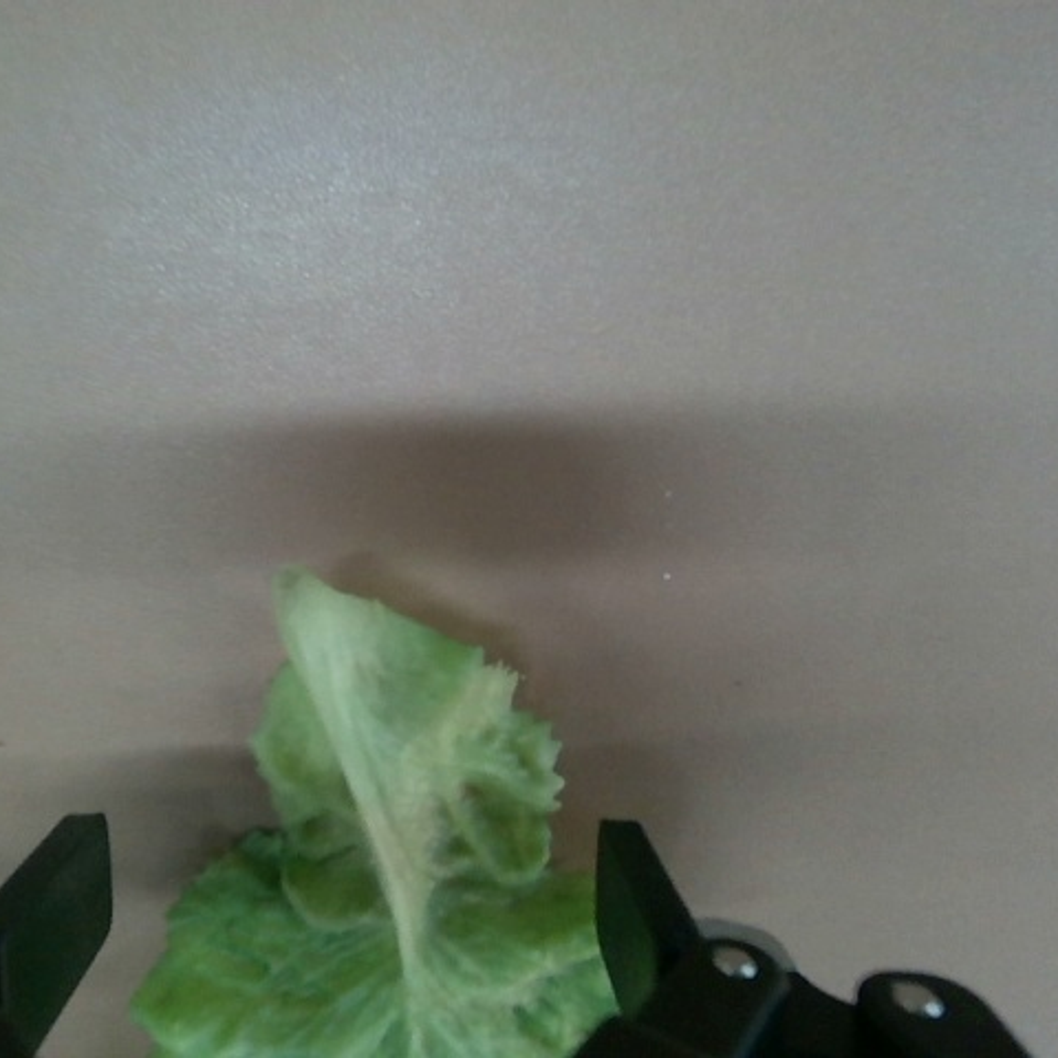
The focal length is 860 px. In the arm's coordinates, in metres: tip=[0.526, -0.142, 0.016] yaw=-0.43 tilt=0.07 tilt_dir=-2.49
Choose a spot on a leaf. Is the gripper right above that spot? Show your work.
Leaf: pixel (400, 924)
Going straight down, the gripper lands at: (361, 843)
Gap right in the picture ≈ 0.007 m
Gap up in the picture ≈ -0.018 m
Picture right, in the arm's axes = (cos(yaw), sin(yaw)) = (cos(-0.43), sin(-0.43)) = (0.909, -0.417)
Picture up, in the arm's axes = (-sin(yaw), cos(yaw)) = (0.417, 0.909)
Move = gap right × picture right + gap up × picture up = 0.007 × (0.909, -0.417) + (-0.018) × (0.417, 0.909) = (-0.001, -0.019) m
Goal = tip + move = (0.526, -0.142) + (-0.001, -0.019) = (0.525, -0.161) m
Distance to move = √((-0.001)² + (-0.019)²) = 0.019 m
Lined up (within 0.02 m)? 0.019 < 0.02, so yes
